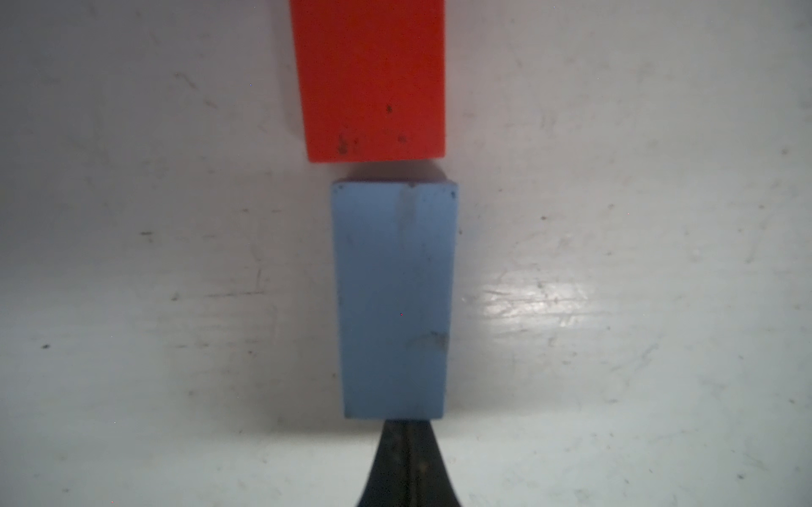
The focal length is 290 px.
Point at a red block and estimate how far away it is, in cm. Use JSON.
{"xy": [370, 46], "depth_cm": 5.7}
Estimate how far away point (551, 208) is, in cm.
7.7
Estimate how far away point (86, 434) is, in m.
0.099
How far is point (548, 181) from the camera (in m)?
0.075
